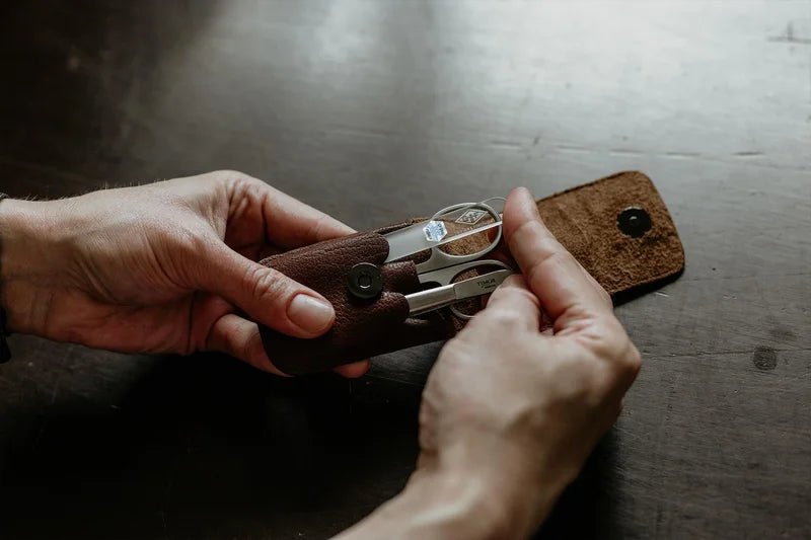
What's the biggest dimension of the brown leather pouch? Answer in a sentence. It measures roughly 19.0 centimeters.
